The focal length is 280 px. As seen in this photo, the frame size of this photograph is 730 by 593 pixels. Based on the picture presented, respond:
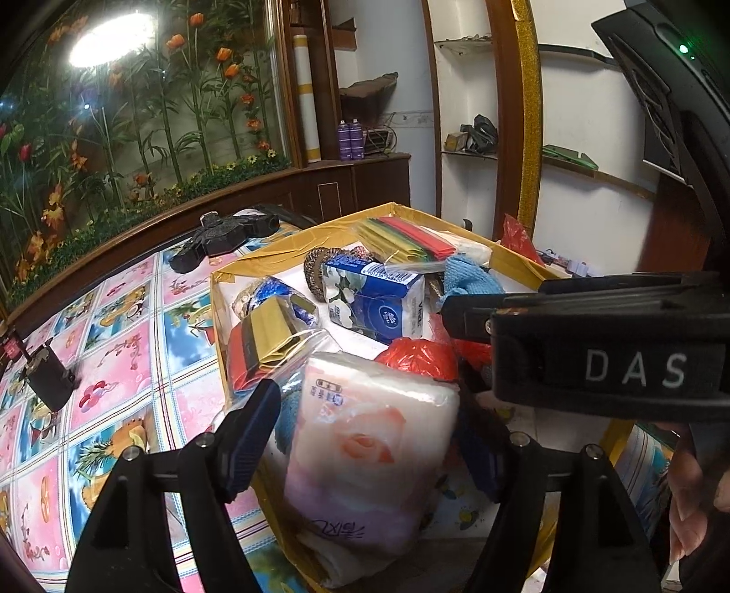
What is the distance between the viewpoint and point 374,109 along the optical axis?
1334mm

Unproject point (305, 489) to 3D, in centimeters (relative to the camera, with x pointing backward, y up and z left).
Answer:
(-9.4, -7.2, 2.3)

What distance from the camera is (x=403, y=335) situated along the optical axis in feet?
0.626

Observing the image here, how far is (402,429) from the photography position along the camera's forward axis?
3.55 inches

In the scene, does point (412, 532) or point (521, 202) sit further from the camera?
point (521, 202)

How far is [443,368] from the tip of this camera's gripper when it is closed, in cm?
3.9

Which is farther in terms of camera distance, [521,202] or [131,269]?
[521,202]

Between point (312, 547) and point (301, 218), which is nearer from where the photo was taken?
point (312, 547)

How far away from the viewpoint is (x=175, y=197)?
0.980 metres

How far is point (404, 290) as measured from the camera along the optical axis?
0.171m

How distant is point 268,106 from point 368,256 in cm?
137.4

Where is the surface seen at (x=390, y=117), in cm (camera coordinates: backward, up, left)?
(-136.4, 112.1, -16.5)

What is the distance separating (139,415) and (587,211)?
51.33 inches

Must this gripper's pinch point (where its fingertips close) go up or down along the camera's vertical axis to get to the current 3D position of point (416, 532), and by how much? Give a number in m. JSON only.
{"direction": "down", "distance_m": 0.055}

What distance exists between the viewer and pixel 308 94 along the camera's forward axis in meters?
1.181

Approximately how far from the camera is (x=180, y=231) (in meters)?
1.016

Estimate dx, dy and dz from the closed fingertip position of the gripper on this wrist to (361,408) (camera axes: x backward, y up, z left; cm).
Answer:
(3.5, -0.1, 0.0)

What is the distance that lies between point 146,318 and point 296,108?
1.276 metres

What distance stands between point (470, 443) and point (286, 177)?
4.565 feet

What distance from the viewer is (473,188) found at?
3.848 feet

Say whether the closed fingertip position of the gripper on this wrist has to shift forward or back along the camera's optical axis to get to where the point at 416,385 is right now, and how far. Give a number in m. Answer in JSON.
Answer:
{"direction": "back", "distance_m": 0.034}

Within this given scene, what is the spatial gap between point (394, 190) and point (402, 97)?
0.568 meters

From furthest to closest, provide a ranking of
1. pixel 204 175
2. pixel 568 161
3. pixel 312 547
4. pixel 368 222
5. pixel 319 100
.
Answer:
pixel 319 100 > pixel 204 175 > pixel 568 161 > pixel 368 222 > pixel 312 547

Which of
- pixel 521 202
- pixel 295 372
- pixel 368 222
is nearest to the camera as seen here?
pixel 295 372

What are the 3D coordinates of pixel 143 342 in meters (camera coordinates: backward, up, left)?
(-0.242, -0.038, 0.243)

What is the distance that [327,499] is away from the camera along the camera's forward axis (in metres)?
0.091

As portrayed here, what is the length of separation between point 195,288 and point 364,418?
0.331 m
